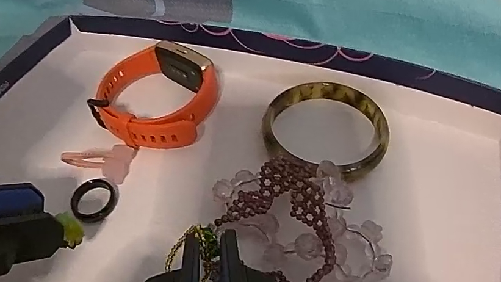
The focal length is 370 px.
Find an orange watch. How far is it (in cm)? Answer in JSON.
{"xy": [174, 130], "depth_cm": 17.2}
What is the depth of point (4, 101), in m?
0.22
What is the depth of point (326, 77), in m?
0.19
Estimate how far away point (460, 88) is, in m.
0.15
